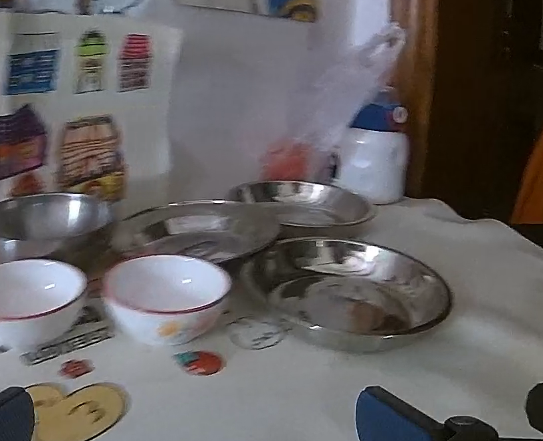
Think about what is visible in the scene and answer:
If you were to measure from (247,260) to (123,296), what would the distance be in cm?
11.1

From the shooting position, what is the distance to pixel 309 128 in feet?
2.032

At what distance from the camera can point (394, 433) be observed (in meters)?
0.116

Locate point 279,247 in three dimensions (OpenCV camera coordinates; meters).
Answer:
(0.007, 0.023, 0.423)

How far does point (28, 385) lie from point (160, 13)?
0.410 m

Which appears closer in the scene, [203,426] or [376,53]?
[203,426]

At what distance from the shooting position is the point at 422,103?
70.2 centimetres

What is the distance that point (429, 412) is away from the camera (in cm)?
28.2

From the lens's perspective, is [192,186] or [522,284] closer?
[522,284]

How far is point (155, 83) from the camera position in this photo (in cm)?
52.9

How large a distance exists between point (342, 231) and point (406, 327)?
0.156 metres

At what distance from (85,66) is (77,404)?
0.343 metres

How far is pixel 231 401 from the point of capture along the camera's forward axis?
0.914 ft

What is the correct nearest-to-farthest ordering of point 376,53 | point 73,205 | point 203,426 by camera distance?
point 203,426, point 73,205, point 376,53

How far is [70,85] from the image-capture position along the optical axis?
45.7 cm

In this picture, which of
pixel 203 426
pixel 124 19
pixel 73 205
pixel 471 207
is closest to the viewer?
pixel 203 426

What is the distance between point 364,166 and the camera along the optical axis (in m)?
0.647

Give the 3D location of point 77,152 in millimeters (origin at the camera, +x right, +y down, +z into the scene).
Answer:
(-196, -73, 484)

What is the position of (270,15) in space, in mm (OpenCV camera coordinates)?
(6, -271, 622)

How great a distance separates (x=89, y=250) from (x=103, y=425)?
0.583 ft

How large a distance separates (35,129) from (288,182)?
31.0 centimetres

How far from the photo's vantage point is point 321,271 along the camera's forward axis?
1.396 ft

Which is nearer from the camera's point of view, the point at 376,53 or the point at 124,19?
the point at 124,19
